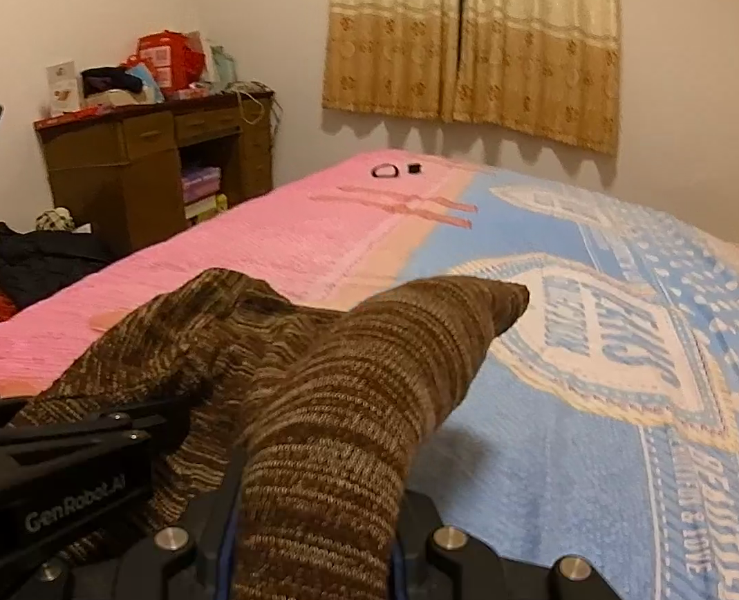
depth to point [306, 417] - 8.6 centimeters
depth to point [365, 142] - 216.9 centimeters
depth to point [399, 262] - 48.4 centimeters
depth to point [264, 104] - 206.7 centimeters
depth to point [603, 479] - 23.2 centimeters
depth to point [350, 414] - 8.6 centimeters
3D dist point [264, 104] to point [365, 142] - 57.6 centimeters
point [306, 417] to point [438, 112] dist - 208.9 centimeters
